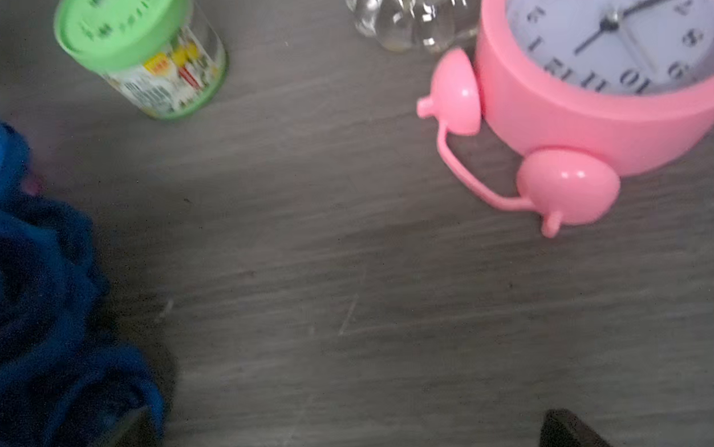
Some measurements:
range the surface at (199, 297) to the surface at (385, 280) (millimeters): 88
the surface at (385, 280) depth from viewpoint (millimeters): 166
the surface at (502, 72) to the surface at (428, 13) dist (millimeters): 64
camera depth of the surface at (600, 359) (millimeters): 138
